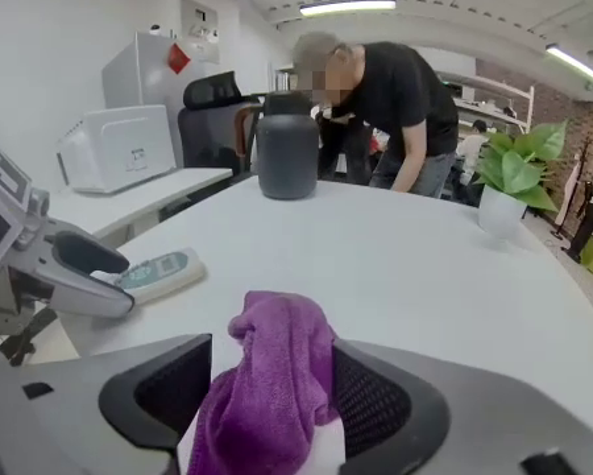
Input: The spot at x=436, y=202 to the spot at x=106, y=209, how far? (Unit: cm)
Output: 82.5 cm
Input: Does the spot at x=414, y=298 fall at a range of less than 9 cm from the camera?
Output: No.
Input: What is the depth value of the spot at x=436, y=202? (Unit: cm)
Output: Approximately 45.0 cm.
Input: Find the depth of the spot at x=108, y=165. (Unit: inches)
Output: Around 16.2 in.
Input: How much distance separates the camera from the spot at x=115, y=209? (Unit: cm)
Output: Depth: 36.2 cm.
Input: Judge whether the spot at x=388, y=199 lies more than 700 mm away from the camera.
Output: No.
